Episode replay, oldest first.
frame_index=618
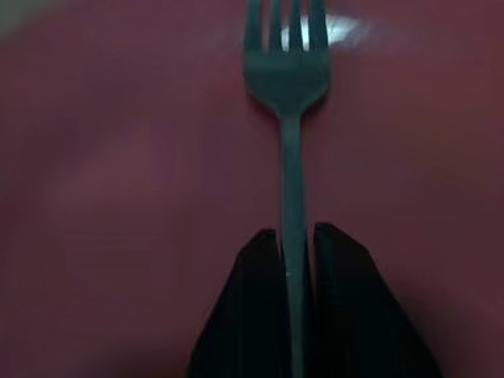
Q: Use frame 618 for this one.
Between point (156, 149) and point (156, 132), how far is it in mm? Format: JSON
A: {"answer_mm": 5}
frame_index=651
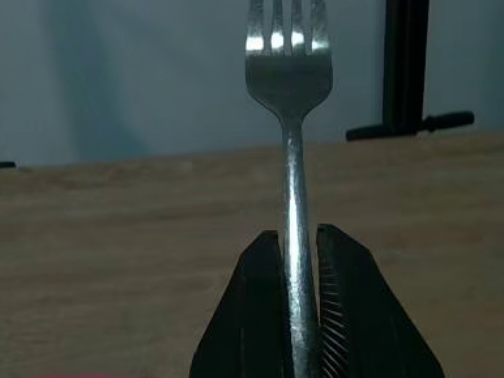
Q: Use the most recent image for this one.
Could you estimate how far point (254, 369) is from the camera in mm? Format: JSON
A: {"answer_mm": 69}
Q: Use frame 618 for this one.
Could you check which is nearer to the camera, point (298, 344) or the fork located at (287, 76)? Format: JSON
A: {"answer": "point (298, 344)"}
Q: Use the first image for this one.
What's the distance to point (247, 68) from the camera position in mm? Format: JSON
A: {"answer_mm": 128}
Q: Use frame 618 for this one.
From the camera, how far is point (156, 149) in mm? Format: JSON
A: {"answer_mm": 133}
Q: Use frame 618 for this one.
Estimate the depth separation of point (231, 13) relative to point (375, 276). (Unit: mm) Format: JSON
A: {"answer_mm": 65}
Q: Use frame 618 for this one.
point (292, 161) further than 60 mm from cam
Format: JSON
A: {"answer": true}
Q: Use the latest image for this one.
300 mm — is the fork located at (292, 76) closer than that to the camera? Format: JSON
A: {"answer": true}
